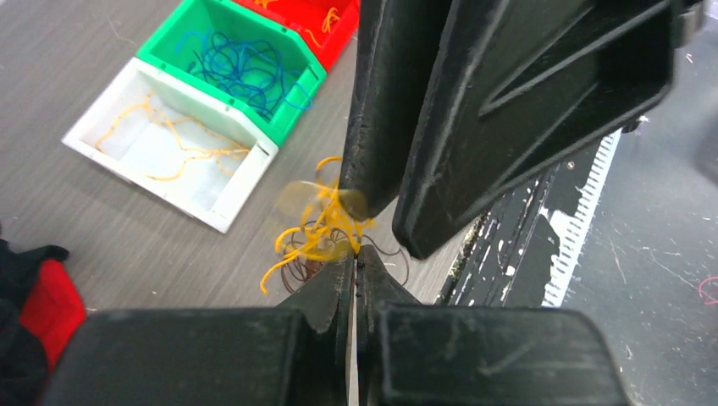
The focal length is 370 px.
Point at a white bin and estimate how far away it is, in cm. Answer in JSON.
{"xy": [140, 154], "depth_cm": 45.2}
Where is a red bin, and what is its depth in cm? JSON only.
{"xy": [323, 19], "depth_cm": 52.8}
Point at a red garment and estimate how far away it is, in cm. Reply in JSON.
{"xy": [53, 315], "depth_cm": 38.5}
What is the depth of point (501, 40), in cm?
7.5
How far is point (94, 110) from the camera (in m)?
0.385
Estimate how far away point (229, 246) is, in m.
0.434
